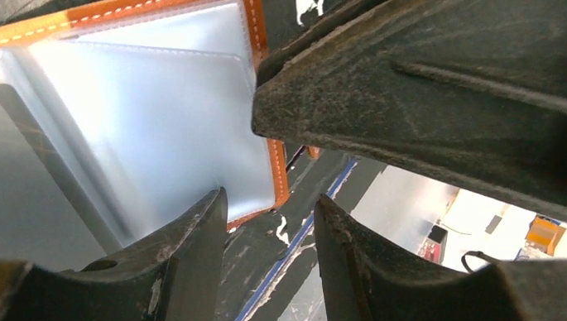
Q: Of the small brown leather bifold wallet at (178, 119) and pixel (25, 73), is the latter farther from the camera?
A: Nope.
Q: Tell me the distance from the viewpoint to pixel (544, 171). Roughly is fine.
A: 3 inches.
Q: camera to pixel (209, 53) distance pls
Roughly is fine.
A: 5 inches.
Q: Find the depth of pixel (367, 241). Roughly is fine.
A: 4 inches.
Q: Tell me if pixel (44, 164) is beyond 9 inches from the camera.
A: Nope.
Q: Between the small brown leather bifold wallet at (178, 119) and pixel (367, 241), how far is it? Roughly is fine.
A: 3 inches.
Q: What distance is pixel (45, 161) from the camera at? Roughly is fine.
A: 4 inches.
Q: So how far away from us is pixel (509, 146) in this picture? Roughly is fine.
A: 3 inches.
